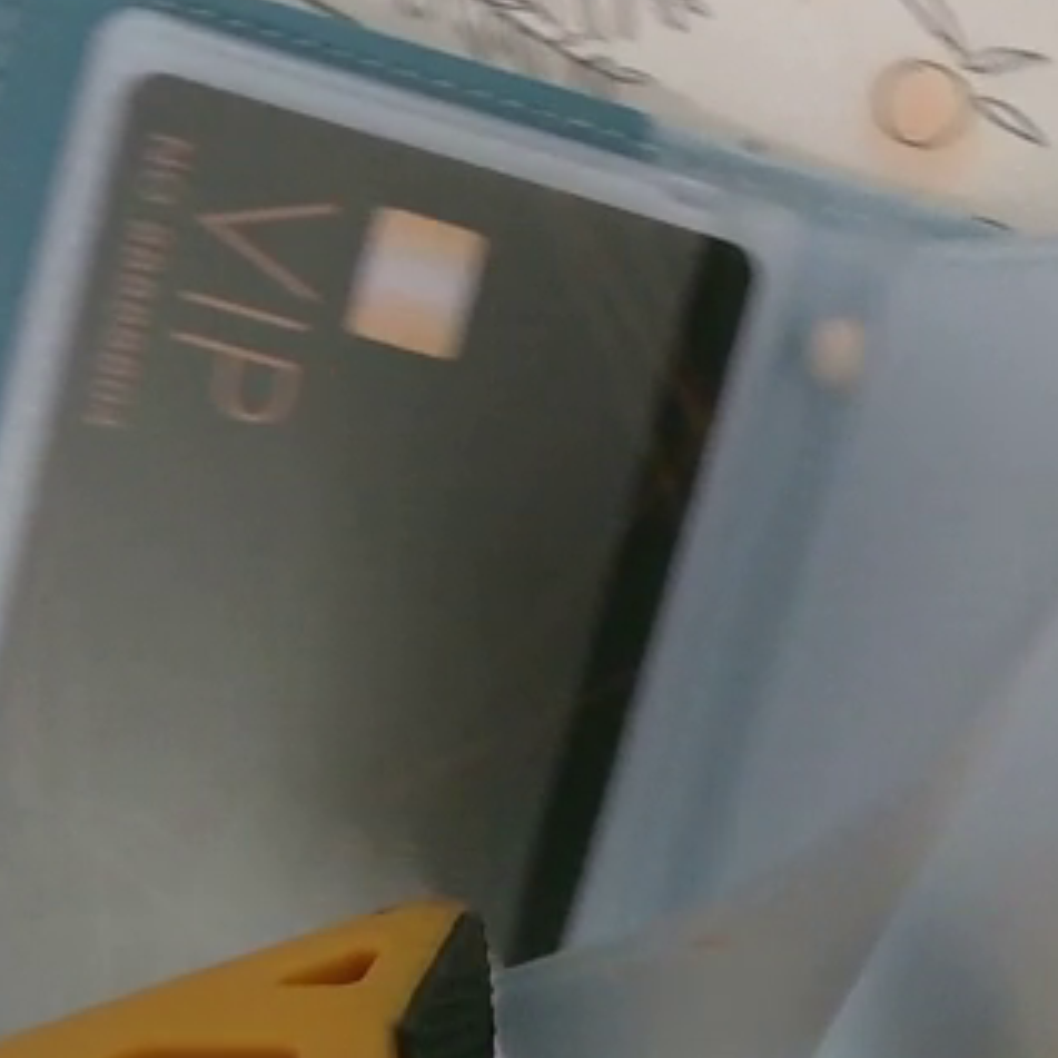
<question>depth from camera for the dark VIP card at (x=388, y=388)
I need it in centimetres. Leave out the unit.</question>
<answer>11.1</answer>
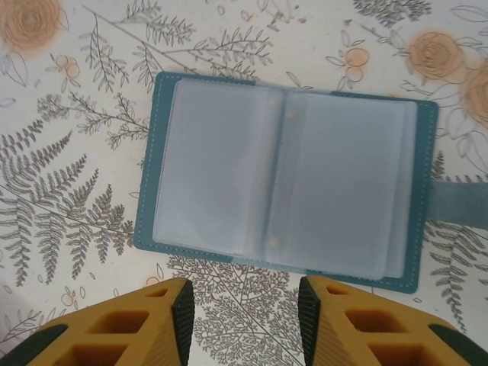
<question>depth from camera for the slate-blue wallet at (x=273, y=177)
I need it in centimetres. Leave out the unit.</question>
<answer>16.7</answer>
